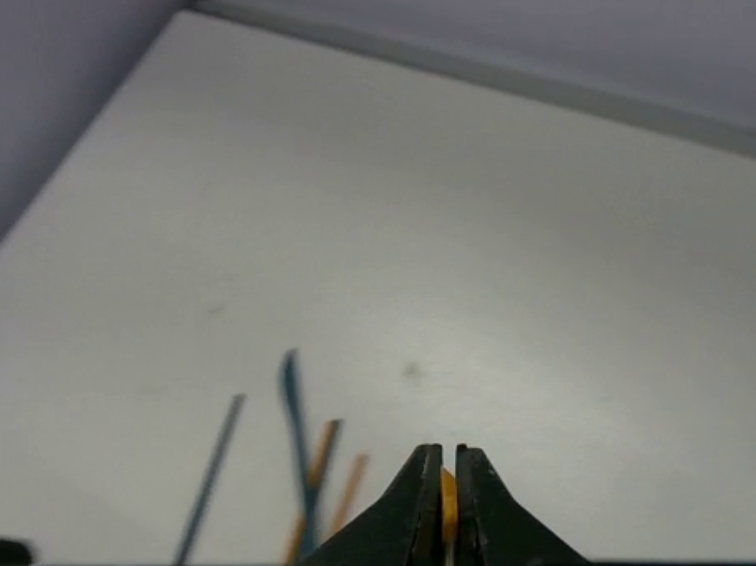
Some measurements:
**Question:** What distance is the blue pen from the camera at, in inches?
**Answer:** 20.0 in.

